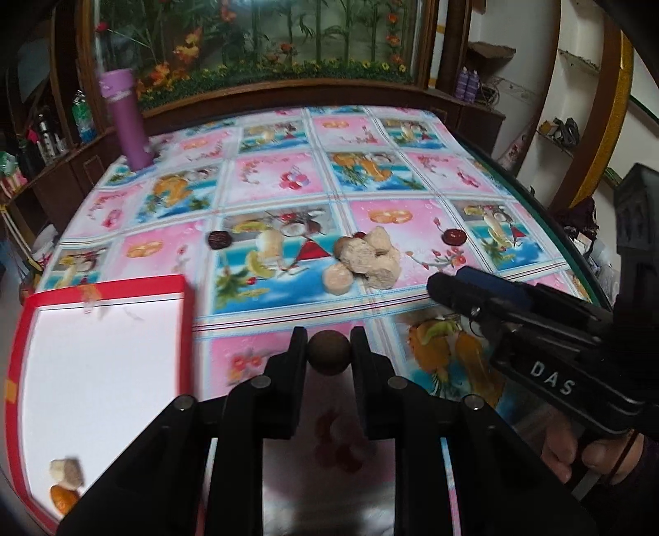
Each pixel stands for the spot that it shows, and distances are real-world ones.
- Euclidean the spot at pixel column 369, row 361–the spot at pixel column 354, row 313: 4 inches
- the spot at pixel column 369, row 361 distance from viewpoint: 4 inches
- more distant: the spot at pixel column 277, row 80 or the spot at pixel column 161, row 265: the spot at pixel column 277, row 80
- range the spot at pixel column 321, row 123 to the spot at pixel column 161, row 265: 16 inches
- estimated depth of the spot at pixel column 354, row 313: 8 inches
